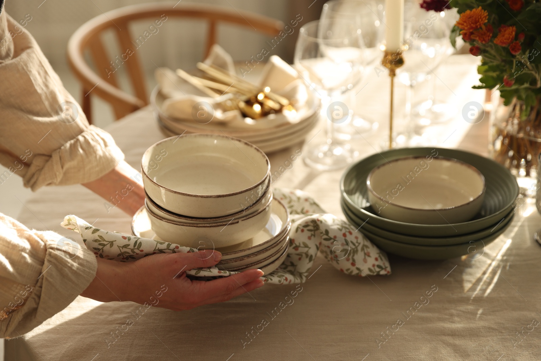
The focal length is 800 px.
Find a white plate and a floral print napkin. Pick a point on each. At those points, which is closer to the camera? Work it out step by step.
White plate: pixel (244, 124), depth: about 124.6 cm
Floral print napkin: pixel (299, 253), depth: about 97.4 cm
Compare the depths: 97.4 < 124.6
Closer to the camera: floral print napkin
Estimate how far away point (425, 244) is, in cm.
96.3
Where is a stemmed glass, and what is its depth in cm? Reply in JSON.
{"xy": [330, 82], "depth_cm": 122.2}
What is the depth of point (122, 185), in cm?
106.5
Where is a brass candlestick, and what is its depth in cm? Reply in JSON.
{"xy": [392, 66], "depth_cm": 115.6}
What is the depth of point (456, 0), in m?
1.042
